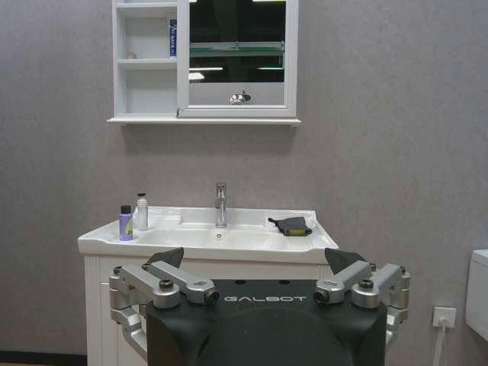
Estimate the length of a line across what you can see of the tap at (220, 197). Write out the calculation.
Physical size ≈ 19.5 cm
Edges: (220, 182), (221, 227)
Size in pixels = √((221 - 220)² + (227 - 182)²) = 45 px
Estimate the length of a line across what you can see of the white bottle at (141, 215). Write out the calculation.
Physical size ≈ 14.7 cm
Edges: (141, 193), (141, 229)
Size in pixels = 229 - 193 = 36 px
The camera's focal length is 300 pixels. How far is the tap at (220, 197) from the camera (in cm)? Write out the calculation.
Distance from the camera = focal length · physical size / size in pixels = 300 · 19.5 / 45 = 130.0 cm
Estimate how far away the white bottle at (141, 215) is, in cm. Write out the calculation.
Distance from the camera = focal length · physical size / size in pixels = 300 · 14.7 / 36 = 122.5 cm
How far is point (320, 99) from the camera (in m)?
1.280
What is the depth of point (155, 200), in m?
1.370
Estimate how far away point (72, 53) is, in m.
1.338
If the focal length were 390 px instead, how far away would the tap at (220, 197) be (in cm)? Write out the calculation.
Distance from the camera = focal length · physical size / size in pixels = 390 · 19.5 / 45 = 169.0 cm
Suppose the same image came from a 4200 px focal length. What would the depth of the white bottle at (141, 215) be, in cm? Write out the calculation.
Distance from the camera = focal length · physical size / size in pixels = 4200 · 14.7 / 36 = 1715.0 cm
